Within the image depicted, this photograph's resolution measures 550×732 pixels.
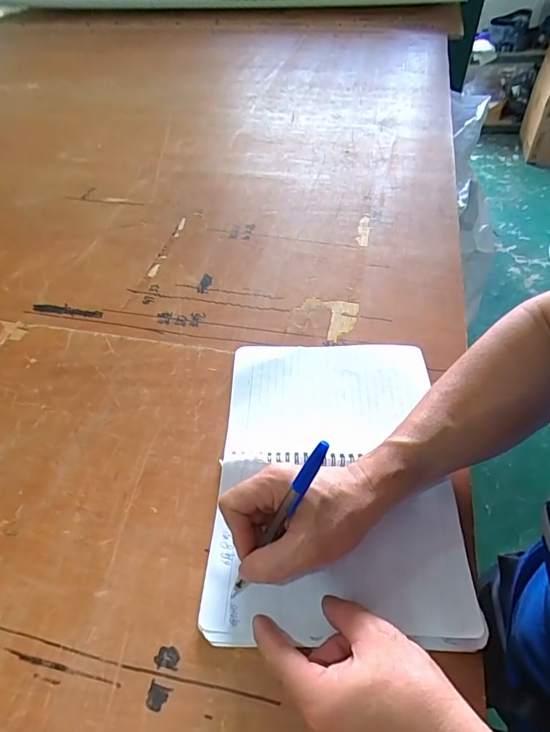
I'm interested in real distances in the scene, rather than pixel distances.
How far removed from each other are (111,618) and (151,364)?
0.253 metres

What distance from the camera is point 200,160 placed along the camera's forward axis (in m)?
0.773

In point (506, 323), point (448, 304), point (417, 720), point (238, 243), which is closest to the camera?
point (417, 720)

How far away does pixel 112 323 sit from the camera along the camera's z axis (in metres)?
0.537

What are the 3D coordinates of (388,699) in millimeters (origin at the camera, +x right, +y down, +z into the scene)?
(62, 183, 236)

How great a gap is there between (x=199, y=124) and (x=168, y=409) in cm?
68.1

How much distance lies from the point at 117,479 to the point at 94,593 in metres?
0.097

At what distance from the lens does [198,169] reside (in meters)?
0.755

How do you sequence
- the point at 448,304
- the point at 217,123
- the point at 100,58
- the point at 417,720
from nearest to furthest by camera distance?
the point at 417,720
the point at 448,304
the point at 217,123
the point at 100,58

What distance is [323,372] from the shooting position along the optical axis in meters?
0.472

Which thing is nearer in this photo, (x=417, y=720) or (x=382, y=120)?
(x=417, y=720)

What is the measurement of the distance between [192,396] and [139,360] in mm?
84

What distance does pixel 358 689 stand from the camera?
0.242 meters

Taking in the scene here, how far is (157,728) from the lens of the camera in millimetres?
291

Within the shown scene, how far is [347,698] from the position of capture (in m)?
0.241

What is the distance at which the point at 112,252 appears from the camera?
2.037 ft

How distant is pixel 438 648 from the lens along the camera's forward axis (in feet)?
1.007

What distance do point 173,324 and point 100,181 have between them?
379 mm

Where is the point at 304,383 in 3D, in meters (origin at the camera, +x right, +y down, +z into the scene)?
(0.032, 0.019, 0.461)

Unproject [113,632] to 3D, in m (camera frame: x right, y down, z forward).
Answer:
(-0.122, 0.203, 0.328)

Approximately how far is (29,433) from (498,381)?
1.455 ft

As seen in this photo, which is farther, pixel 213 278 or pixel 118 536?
pixel 213 278

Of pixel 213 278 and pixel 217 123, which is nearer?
pixel 213 278
